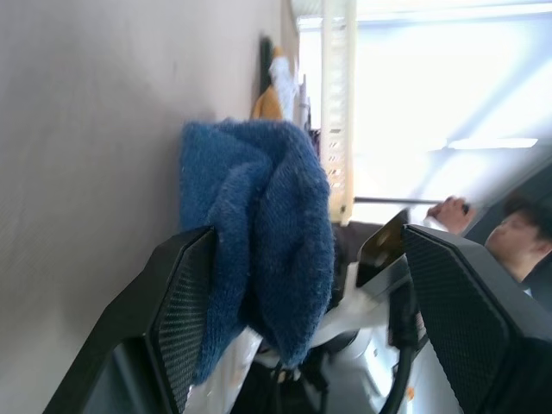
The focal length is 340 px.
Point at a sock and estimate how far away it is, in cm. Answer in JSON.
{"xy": [259, 251], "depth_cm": 11.1}
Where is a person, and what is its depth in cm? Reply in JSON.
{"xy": [517, 234], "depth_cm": 94.7}
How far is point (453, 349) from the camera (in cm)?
7.5
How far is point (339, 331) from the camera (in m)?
0.194
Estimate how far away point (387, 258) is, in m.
0.170
